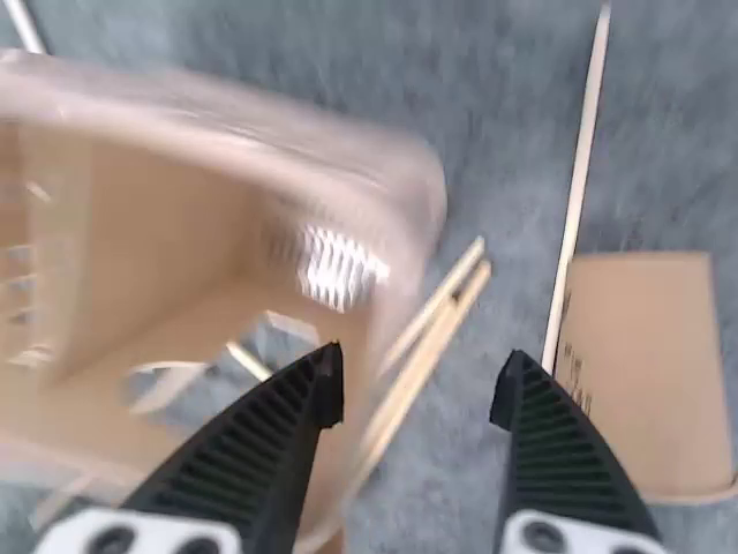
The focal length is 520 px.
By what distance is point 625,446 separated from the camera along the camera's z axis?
7.46 inches

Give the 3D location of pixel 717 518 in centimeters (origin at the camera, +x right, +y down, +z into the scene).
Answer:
(17.1, 12.2, 26.2)

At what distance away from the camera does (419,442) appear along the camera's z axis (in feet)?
0.877

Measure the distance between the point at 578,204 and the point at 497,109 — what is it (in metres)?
0.057

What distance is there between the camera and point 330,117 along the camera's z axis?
240 mm

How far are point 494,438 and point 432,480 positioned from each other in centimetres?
3.9

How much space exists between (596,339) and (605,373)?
0.043 ft

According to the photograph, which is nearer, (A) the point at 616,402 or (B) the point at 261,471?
(B) the point at 261,471

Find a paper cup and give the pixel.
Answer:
[634,369]

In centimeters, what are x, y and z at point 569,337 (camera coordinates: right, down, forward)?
(7.8, 2.5, 21.6)

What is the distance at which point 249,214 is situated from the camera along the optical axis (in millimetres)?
245

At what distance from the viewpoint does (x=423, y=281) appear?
25.2cm

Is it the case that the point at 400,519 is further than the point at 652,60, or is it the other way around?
the point at 400,519

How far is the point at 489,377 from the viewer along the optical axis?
260 mm

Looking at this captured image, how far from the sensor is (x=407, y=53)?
9.16 inches

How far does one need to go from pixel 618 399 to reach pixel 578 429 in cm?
10.9

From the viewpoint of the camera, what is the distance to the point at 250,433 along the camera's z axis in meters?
0.098

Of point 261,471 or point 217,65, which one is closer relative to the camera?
point 261,471
